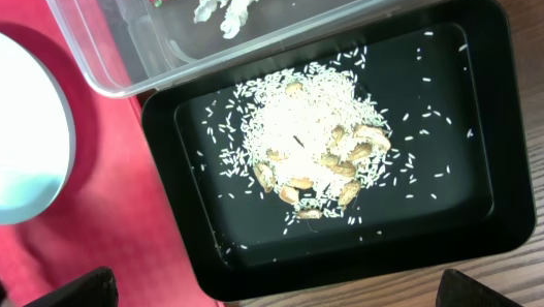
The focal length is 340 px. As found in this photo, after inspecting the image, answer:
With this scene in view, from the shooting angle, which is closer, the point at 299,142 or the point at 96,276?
the point at 96,276

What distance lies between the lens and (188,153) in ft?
0.996

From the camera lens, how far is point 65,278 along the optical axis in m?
0.352

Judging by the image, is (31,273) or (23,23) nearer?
(23,23)

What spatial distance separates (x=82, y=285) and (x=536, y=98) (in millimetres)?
314

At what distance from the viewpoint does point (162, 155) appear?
0.915 ft

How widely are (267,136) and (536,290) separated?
10.54 inches

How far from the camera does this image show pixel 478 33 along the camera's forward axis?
240 millimetres

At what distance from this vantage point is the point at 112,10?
0.926ft

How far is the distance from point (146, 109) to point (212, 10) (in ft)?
0.300

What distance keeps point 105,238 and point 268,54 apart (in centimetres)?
24.2

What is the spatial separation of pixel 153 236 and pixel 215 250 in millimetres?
64

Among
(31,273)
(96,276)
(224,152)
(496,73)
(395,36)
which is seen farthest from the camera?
(31,273)

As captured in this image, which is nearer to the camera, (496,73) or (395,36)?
(496,73)

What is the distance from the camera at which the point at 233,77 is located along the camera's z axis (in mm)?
281

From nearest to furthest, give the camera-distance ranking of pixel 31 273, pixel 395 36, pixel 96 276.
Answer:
pixel 96 276 → pixel 395 36 → pixel 31 273

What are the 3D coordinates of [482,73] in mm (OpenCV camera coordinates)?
(158, -59, 248)

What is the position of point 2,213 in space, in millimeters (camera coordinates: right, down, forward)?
(-270, 60, 334)

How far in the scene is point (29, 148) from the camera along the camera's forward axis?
0.324 metres

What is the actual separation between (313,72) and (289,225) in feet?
0.443

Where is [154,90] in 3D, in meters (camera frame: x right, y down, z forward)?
(-0.102, -0.054, 0.292)

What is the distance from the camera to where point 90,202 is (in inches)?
12.98

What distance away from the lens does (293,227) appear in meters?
0.302
